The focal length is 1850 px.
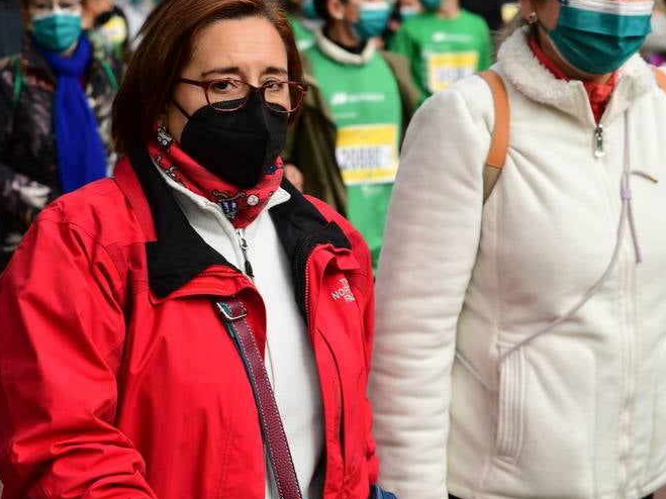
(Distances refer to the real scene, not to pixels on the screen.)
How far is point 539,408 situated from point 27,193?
138 inches

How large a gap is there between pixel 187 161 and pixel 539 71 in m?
0.83

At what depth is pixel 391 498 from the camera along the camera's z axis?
2.88 meters

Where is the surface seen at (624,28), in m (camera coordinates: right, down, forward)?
(0.51, -0.39, 3.25)

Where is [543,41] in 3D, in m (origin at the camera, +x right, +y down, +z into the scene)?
(0.38, -0.38, 3.38)

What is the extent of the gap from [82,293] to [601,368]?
3.59 feet

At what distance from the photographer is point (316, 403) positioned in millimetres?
2758

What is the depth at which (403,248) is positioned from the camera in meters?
3.25

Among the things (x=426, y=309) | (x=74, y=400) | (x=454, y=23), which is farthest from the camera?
(x=454, y=23)

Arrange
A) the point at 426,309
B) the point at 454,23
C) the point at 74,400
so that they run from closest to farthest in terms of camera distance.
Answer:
the point at 74,400, the point at 426,309, the point at 454,23

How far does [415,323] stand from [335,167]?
11.2 feet

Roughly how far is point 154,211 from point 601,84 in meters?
1.04

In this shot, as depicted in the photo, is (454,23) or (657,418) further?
(454,23)

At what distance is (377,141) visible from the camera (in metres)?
6.75

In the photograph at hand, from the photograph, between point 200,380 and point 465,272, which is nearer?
point 200,380

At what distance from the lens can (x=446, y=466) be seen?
3.23 meters

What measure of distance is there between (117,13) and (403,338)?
293 inches

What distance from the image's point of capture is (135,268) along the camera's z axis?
2.60 m

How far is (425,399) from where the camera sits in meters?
3.18

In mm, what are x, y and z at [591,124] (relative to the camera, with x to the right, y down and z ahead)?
(459, -222, 3292)

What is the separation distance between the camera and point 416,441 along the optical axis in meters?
3.16

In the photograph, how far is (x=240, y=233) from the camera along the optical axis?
278 centimetres

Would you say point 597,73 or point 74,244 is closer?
point 74,244
